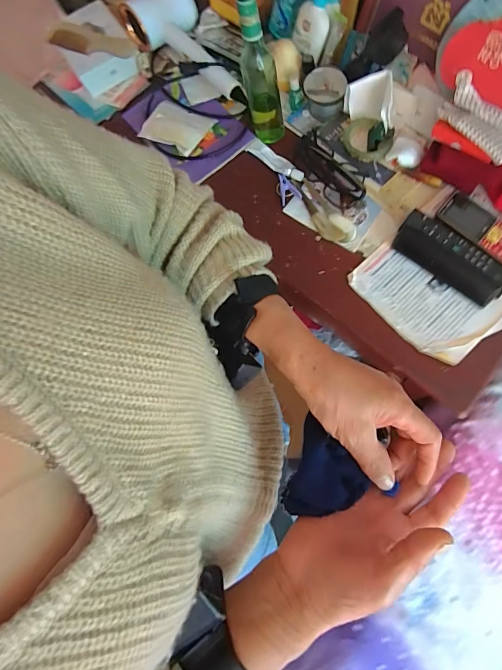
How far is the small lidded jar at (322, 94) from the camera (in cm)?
59.8
